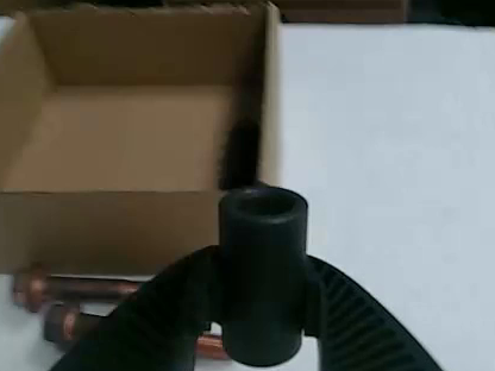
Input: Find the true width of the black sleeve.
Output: 0.8in
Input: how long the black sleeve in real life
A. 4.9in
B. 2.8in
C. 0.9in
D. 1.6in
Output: D.
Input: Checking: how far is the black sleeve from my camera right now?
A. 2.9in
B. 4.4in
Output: B.
